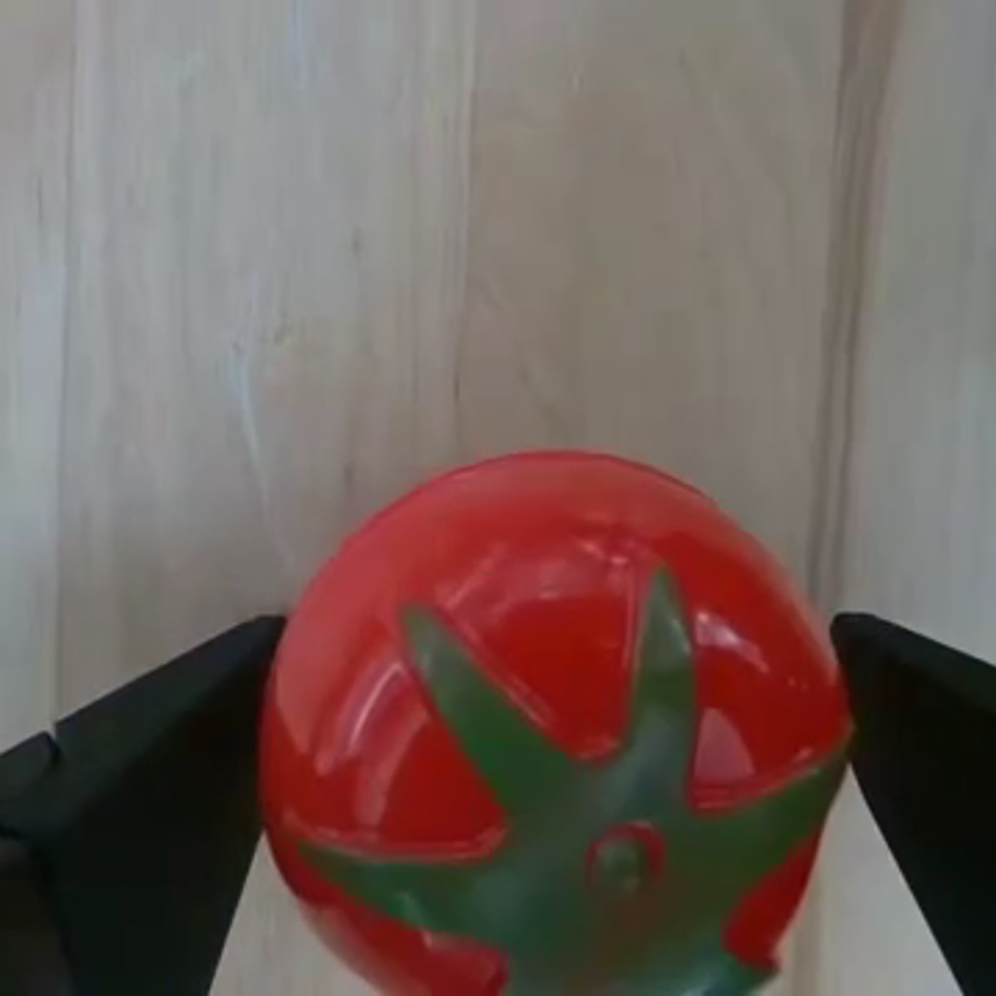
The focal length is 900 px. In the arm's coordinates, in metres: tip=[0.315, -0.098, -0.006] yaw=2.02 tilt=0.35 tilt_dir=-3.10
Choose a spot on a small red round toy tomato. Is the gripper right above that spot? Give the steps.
Small red round toy tomato: pixel (554, 726)
Going straight down, the gripper lands at: (565, 662)
Error right in the image ≈ -0.010 m
Error up in the image ≈ 0.003 m
Image right, in the arm's axes = (cos(yaw), sin(yaw)) = (cos(2.02), sin(2.02)) = (-0.434, 0.901)
Image up, in the arm's axes = (-sin(yaw), cos(yaw)) = (-0.901, -0.434)
Move = error right · image right + error up · image up = -0.010 · (-0.434, 0.901) + 0.003 · (-0.901, -0.434) = (0.002, -0.010) m
Target = tip + move = (0.315, -0.098) + (0.002, -0.010) = (0.317, -0.108) m
Distance to move = √(0.002² + (-0.010)²) = 0.010 m
Lined up (within 0.02 m)? 0.010 < 0.02, so yes
